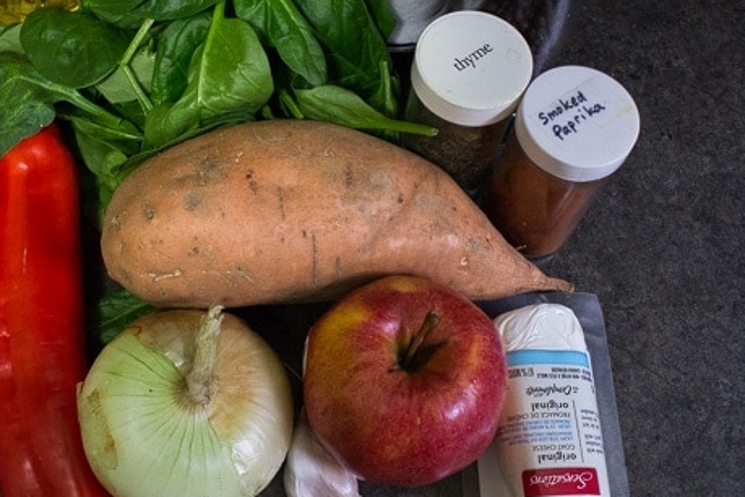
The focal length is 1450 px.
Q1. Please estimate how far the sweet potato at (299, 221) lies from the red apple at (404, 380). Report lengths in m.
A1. Approximately 0.079 metres.

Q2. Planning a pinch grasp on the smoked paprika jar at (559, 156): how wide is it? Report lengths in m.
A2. Approximately 0.042 metres.

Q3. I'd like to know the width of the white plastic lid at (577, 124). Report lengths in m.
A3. Approximately 0.047 metres.

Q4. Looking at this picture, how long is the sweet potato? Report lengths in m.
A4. Approximately 0.185 metres.

